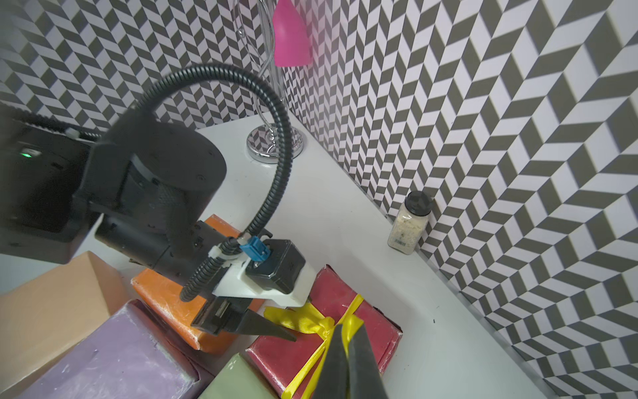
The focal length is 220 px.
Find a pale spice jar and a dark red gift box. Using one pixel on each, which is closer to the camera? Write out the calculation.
Pale spice jar: pixel (410, 220), depth ≈ 38.6 cm
Dark red gift box: pixel (280, 356), depth ≈ 25.3 cm
Comparison: 25.3 < 38.6
Closer: dark red gift box
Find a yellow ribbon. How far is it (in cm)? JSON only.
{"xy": [304, 319], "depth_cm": 27.1}
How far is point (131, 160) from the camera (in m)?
0.139
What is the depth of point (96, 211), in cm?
17.0
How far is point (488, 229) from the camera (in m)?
0.330
